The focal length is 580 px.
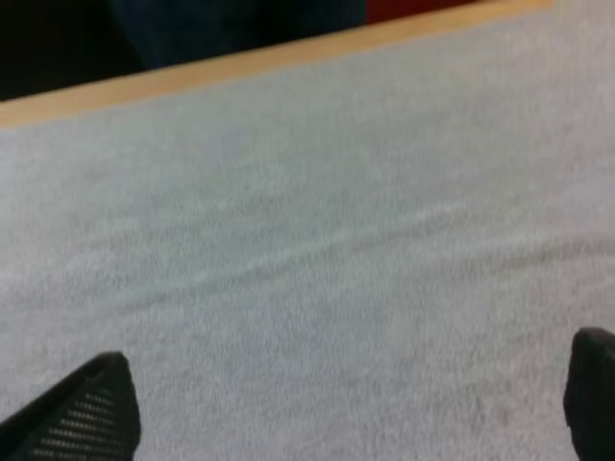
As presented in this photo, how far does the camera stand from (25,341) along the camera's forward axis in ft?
1.366

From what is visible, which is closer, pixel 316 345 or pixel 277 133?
pixel 316 345

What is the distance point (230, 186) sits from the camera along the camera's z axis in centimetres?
49.3

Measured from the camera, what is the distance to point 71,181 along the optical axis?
51.1 centimetres

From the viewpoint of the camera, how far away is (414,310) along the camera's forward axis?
40.4 cm

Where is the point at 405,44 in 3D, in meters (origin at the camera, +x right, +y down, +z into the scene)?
(0.090, -0.204, 0.612)

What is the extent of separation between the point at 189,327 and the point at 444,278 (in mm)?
184

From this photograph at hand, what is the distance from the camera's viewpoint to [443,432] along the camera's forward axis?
346 millimetres

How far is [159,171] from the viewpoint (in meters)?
0.512

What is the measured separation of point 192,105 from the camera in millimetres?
566

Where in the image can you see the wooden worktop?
[241,62]

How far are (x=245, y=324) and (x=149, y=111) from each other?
0.265 m

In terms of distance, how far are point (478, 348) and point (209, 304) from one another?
0.614 feet

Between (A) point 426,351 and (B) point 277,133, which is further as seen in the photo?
(B) point 277,133

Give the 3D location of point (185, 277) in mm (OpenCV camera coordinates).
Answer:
(-100, 27, 437)

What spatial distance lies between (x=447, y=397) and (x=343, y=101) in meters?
0.306

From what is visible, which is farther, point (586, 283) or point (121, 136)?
point (121, 136)

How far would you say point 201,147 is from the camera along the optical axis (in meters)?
0.528
